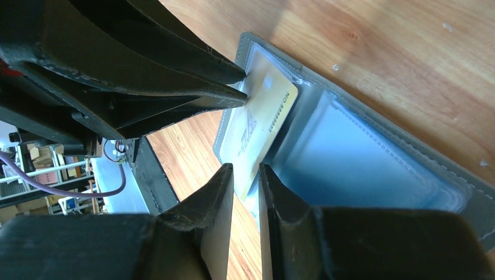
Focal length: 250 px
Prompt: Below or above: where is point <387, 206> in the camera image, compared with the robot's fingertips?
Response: below

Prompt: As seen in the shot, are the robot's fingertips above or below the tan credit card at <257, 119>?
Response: below

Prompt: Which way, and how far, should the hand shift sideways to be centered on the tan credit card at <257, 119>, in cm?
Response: right by 1.3

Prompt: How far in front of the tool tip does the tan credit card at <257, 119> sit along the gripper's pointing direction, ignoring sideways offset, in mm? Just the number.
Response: 27

